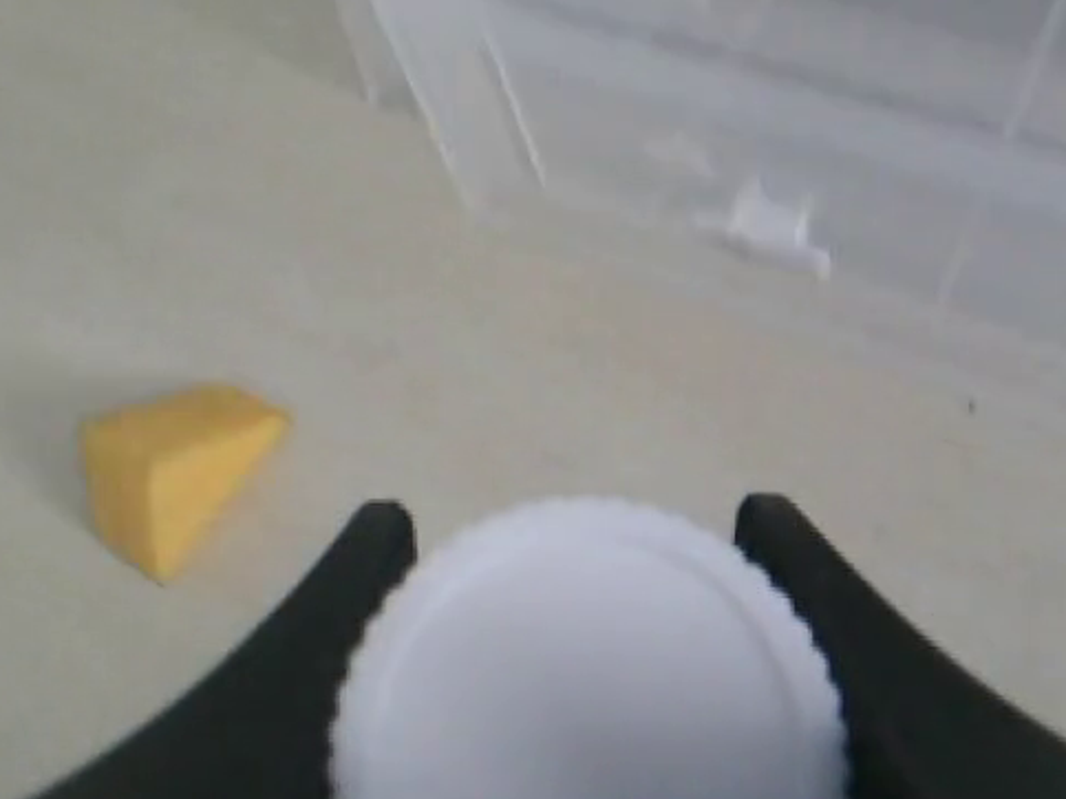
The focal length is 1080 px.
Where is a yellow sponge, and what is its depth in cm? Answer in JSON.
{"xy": [179, 466], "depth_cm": 36.9}
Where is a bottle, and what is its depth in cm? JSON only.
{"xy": [590, 685], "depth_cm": 7.9}
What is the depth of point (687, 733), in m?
0.074
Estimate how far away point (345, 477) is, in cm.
39.0
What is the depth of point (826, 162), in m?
0.409
